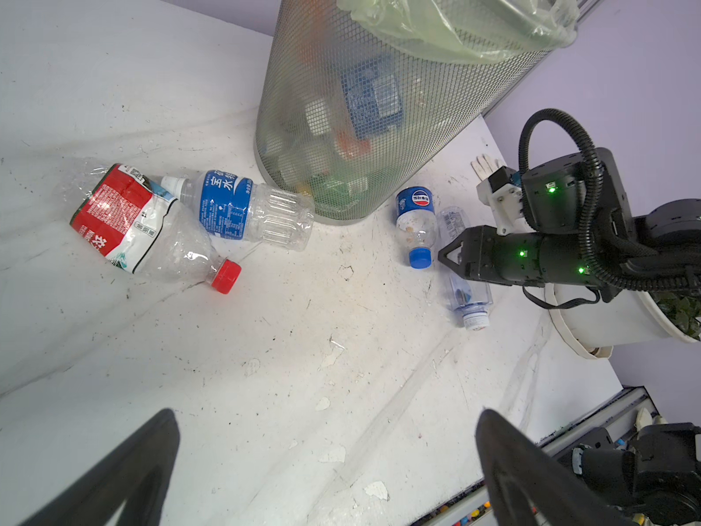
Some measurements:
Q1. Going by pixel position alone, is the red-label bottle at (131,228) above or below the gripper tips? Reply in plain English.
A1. The red-label bottle at (131,228) appears above the gripper tips in the picture.

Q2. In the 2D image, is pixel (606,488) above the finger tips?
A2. No.

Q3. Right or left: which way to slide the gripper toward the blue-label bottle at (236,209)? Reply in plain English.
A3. In this image, the blue-label bottle at (236,209) sits on the gripper's left.

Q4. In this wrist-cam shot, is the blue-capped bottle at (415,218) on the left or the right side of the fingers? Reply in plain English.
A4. In the photo, the blue-capped bottle at (415,218) is found to the right of the gripper.

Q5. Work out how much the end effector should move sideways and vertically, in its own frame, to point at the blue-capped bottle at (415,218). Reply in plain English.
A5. The sideways and vertical offset from the gripper's axis to the blue-capped bottle at (415,218) is 13.2 cm right and 5.8 cm down.

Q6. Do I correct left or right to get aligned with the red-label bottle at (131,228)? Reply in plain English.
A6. Relative to my fingers, the red-label bottle at (131,228) is on my left.

